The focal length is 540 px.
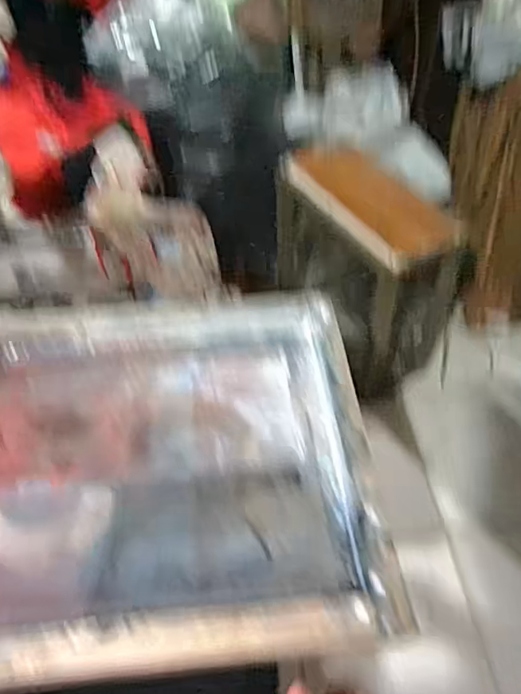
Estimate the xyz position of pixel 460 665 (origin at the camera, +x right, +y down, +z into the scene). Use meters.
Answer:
(0.447, 0.715, 1.218)

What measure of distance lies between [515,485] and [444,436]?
222 millimetres

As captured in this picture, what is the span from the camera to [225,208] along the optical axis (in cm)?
163.0

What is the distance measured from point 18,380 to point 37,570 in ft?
0.903

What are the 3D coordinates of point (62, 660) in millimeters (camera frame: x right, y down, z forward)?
(-186, 295, 510)

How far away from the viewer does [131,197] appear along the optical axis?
918 millimetres

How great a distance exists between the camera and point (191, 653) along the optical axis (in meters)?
0.524

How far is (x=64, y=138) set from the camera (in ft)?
4.536

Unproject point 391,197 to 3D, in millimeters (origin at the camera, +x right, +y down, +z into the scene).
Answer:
(317, -361, 1314)

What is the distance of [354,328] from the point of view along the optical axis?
5.207ft

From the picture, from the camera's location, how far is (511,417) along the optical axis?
1561 millimetres

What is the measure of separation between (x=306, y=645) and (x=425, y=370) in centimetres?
113.4

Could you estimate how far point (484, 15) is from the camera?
1338mm

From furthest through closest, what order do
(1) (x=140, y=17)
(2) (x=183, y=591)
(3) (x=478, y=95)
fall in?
(3) (x=478, y=95)
(1) (x=140, y=17)
(2) (x=183, y=591)

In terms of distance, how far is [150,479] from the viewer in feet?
2.183

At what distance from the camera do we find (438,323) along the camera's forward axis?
153.3 cm

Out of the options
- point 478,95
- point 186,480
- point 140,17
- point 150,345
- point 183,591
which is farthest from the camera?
point 478,95

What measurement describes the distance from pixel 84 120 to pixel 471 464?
54.89 inches

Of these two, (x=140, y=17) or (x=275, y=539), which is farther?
(x=140, y=17)

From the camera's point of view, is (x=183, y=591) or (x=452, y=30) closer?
(x=183, y=591)

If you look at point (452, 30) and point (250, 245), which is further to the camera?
point (250, 245)

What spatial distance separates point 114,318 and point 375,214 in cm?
73.6

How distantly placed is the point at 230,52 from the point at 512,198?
0.841 m
